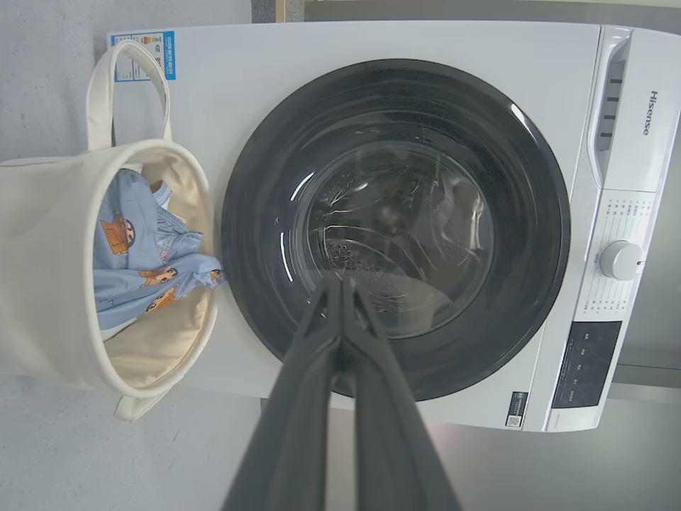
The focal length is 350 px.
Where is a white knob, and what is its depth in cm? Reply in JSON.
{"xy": [620, 260], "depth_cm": 47.0}
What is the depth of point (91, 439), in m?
0.57
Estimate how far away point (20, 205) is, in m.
0.34
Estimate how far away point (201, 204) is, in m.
0.53
